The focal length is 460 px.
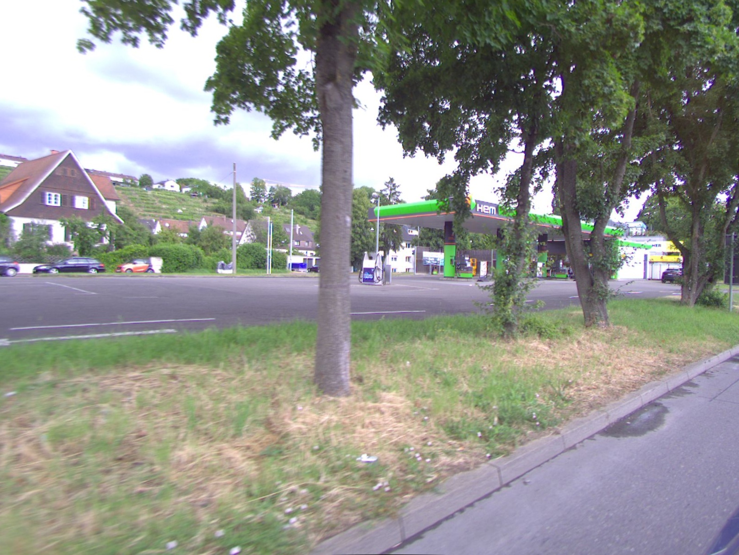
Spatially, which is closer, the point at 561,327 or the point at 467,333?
the point at 467,333

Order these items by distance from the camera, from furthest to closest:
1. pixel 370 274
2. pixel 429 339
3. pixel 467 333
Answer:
pixel 370 274 > pixel 467 333 > pixel 429 339

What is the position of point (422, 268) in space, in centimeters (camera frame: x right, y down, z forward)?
(685, -121, 5847)

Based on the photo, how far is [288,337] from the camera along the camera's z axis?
583 cm

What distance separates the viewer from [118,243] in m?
44.0

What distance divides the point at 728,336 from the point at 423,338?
722 cm

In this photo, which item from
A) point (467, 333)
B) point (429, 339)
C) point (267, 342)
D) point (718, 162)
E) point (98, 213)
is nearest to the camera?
point (267, 342)

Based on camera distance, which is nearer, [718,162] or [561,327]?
[561,327]

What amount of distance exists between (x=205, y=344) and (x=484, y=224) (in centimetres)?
470

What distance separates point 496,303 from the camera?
24.7 ft

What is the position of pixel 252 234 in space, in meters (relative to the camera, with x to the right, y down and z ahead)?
(-19.41, -6.98, 77.53)

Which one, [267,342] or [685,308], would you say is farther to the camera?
[685,308]

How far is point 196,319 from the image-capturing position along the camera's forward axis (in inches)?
341

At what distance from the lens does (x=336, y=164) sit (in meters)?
4.15

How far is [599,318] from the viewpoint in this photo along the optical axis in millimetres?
9046

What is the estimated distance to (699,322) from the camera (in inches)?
415

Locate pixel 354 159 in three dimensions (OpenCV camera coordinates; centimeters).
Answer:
(-14, -106, 429)

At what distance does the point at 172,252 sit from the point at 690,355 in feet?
153

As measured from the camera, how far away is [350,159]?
4.23 m

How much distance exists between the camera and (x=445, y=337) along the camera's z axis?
22.2 ft

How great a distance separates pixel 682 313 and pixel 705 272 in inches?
196

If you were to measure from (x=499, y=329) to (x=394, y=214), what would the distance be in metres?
27.5

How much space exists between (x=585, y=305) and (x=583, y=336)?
184 cm
